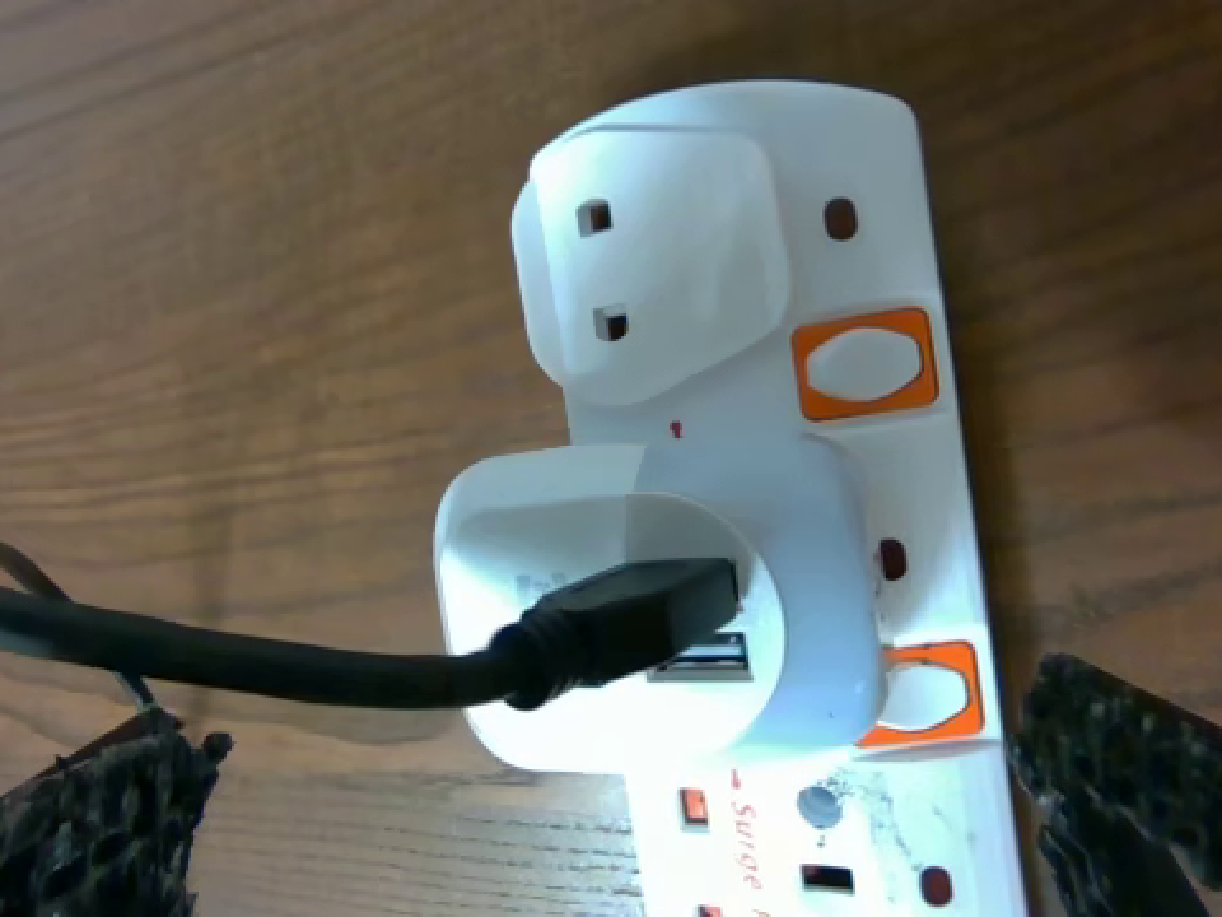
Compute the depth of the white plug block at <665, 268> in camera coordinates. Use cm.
Somewhere near 13.8 cm.

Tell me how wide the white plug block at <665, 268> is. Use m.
Maybe 0.044 m.

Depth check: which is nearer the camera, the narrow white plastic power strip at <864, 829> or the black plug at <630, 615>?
The black plug is the nearer one.

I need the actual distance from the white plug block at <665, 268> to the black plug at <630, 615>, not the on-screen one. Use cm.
Estimated: 7.2 cm.

